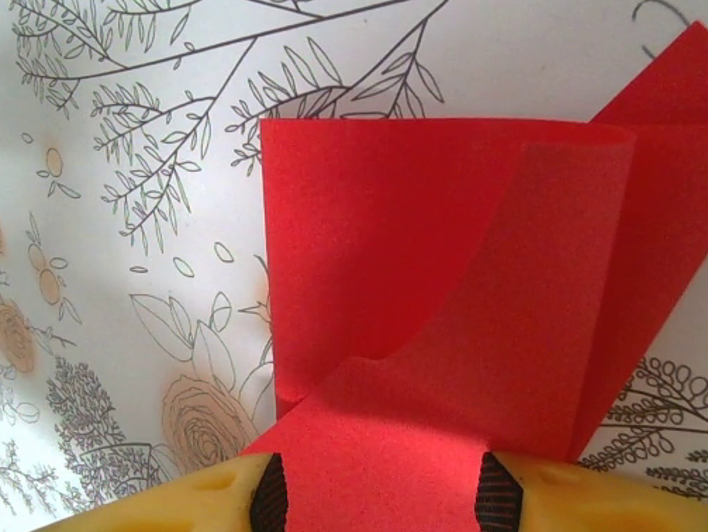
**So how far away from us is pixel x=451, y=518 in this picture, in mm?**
98 mm

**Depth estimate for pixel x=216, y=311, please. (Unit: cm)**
12.7 cm

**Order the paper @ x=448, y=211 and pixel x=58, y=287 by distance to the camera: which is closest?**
the paper @ x=448, y=211

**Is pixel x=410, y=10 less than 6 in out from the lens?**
yes

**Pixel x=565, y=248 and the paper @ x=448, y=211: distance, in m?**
0.018 m

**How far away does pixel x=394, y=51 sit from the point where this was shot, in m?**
0.084 m

